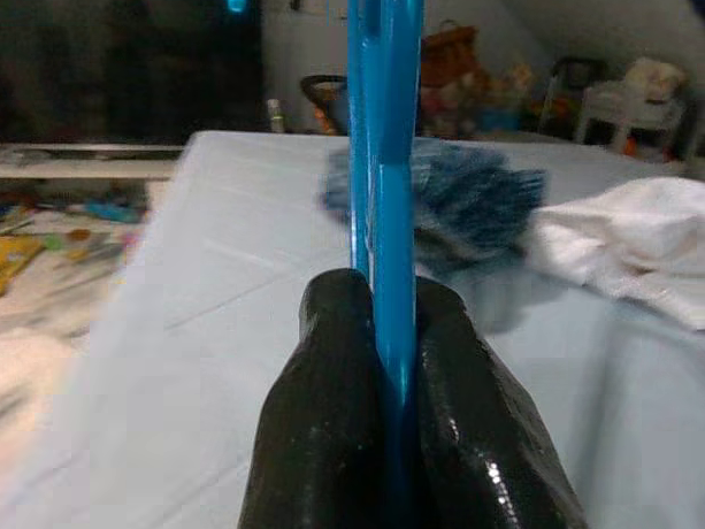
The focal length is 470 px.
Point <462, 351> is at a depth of 6.7 cm.
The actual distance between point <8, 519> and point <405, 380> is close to 19.6 cm.
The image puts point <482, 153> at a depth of 39.0 cm.
